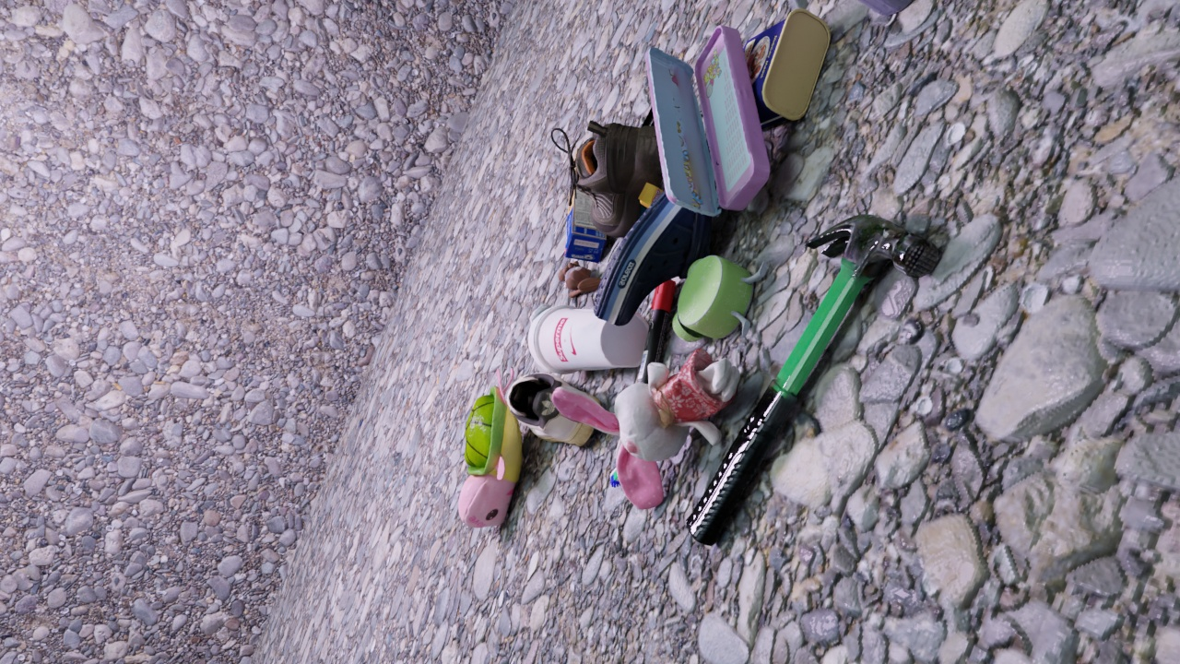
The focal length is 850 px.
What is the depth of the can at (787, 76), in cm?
92.8
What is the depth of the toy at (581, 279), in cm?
127.2
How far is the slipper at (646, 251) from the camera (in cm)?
95.3
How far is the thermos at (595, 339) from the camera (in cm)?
109.8
